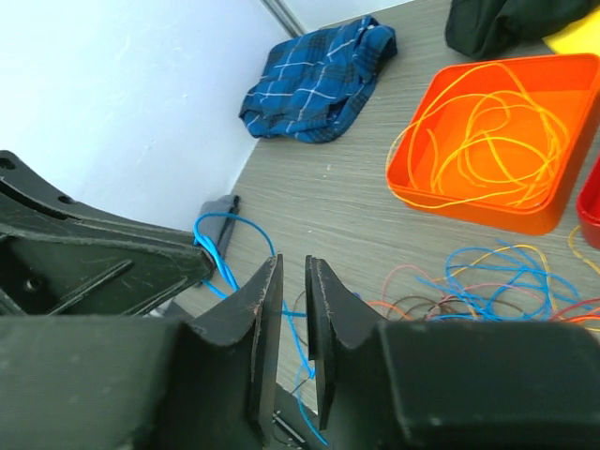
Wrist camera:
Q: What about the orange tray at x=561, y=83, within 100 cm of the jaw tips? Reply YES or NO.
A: YES
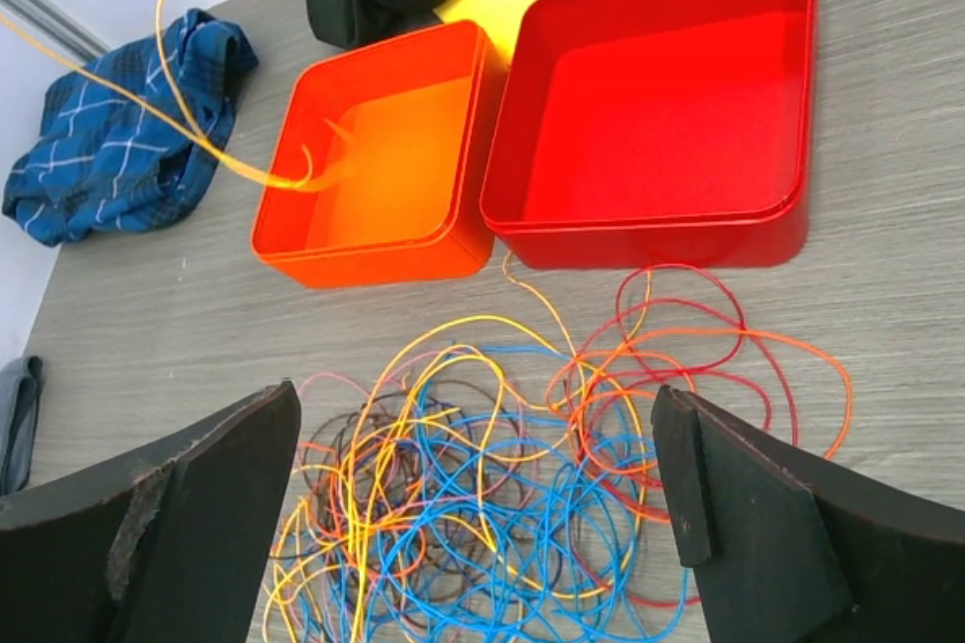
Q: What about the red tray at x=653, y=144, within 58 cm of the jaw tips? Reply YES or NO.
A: YES
